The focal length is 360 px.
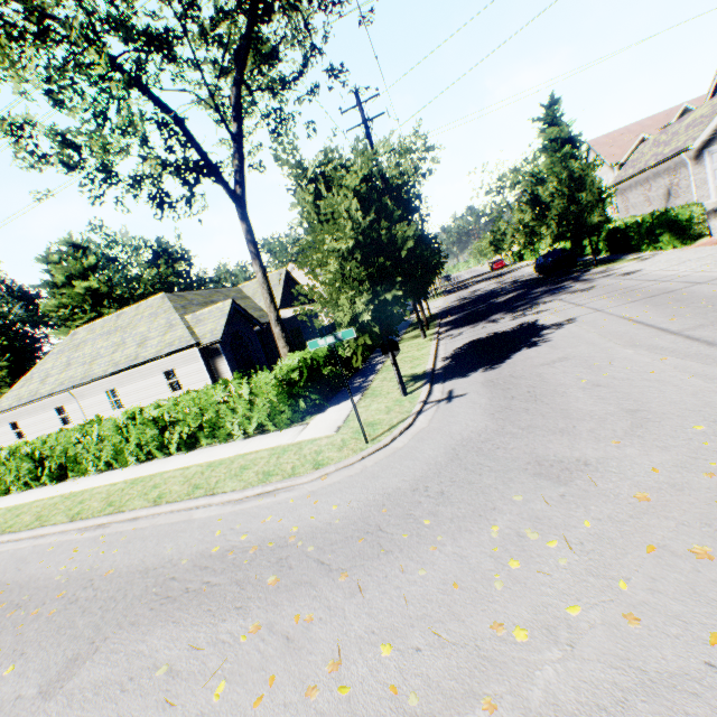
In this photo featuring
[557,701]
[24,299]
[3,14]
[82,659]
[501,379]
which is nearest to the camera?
[557,701]

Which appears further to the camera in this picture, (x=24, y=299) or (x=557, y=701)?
(x=24, y=299)

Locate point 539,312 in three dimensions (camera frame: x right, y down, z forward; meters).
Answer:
(7.36, -1.89, 14.58)

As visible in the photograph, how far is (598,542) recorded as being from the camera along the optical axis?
335 centimetres

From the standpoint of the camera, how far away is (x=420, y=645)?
2.96 meters

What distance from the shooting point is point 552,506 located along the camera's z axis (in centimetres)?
397

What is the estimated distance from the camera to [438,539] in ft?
13.3

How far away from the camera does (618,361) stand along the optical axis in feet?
23.7

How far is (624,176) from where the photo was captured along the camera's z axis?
91.7 feet

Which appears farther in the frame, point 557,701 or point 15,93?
point 15,93

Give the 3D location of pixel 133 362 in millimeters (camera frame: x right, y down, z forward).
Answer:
(-14010, 245, 22359)

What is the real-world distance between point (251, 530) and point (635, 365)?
745 cm

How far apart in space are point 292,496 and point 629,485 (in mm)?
4794

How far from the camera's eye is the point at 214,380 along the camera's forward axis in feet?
71.4

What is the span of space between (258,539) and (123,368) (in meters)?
21.8

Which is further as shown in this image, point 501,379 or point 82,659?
point 501,379

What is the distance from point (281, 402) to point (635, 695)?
8.53 metres

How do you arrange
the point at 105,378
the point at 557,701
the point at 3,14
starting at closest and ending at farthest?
the point at 557,701 → the point at 3,14 → the point at 105,378

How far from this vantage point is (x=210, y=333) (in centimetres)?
2136

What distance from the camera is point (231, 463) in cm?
873

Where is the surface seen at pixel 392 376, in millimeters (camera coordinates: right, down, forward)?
(1120, 606, 11750)

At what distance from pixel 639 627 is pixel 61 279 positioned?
6749 centimetres

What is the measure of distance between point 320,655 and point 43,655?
12.7 feet
